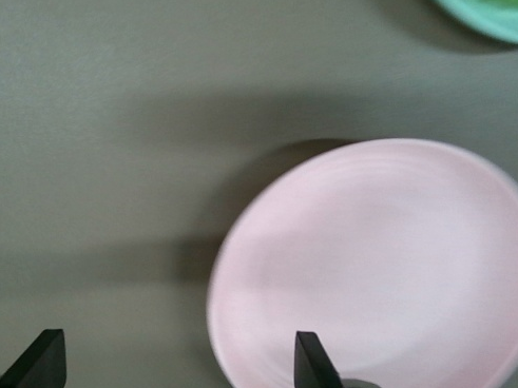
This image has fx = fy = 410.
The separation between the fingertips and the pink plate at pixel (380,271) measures 15.7 centimeters.
